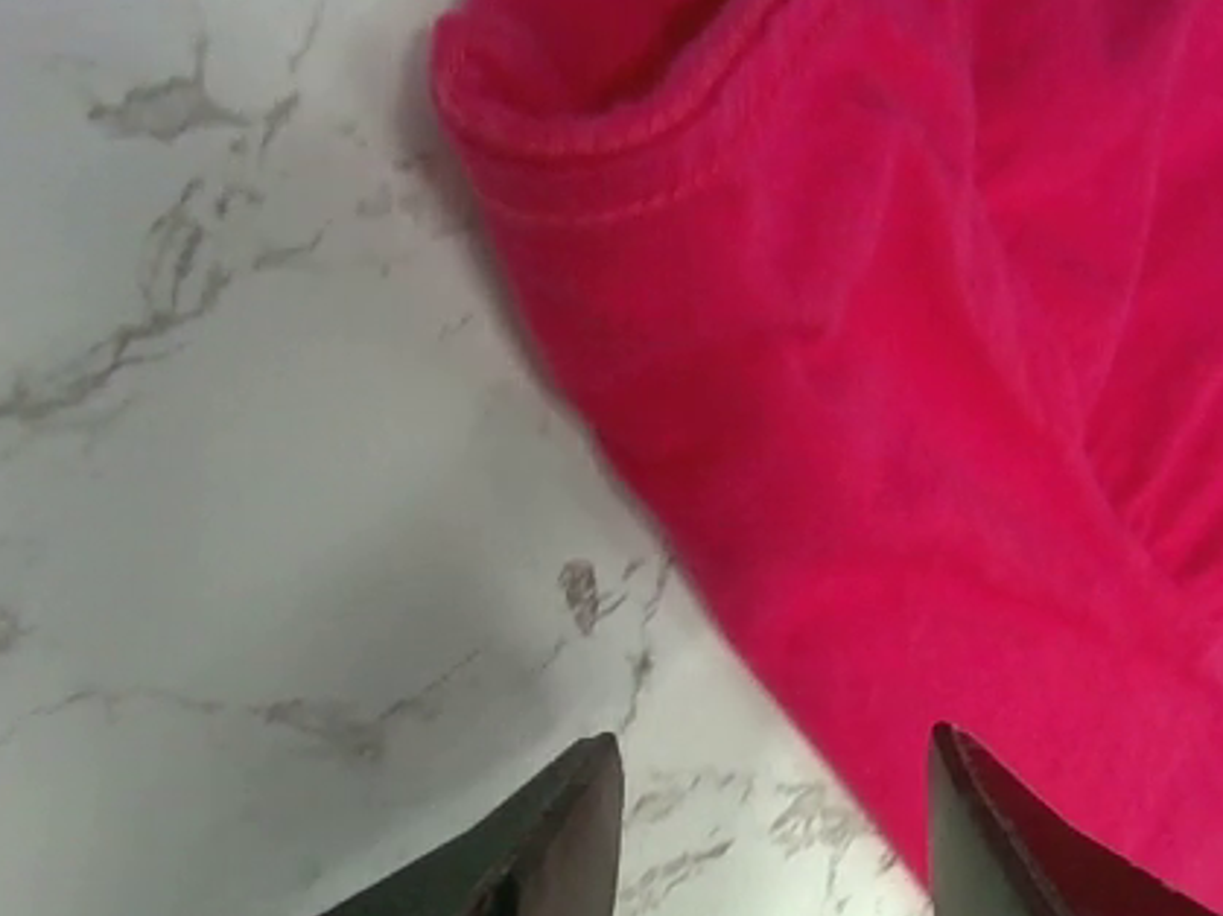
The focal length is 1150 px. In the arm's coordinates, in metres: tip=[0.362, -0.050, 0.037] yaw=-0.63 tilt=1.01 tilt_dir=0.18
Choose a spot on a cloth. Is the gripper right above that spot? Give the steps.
Cloth: at (1020, 287)
Spot straight below the gripper: (638, 727)
Gap right in the picture ~ 0.077 m
Gap up in the picture ~ 0.065 m
Picture right, in the arm's axes = (cos(yaw), sin(yaw)) = (cos(-0.63), sin(-0.63)) = (0.808, -0.589)
Picture up, in the arm's axes = (-sin(yaw), cos(yaw)) = (0.589, 0.808)
Move = gap right * picture right + gap up * picture up = 0.077 * (0.808, -0.589) + 0.065 * (0.589, 0.808) = (0.101, 0.007) m
New position = tip + move = (0.362, -0.050) + (0.101, 0.007) = (0.463, -0.043) m
Length of the move = sqrt(0.101**2 + 0.007**2) = 0.101 m
Lined up (within 0.02 m)? 0.101 >= 0.02, so no
